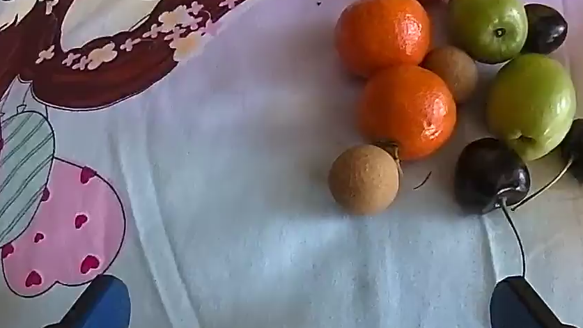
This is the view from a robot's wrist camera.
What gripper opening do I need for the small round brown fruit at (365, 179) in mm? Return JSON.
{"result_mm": 26}

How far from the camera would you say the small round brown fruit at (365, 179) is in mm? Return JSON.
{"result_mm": 145}

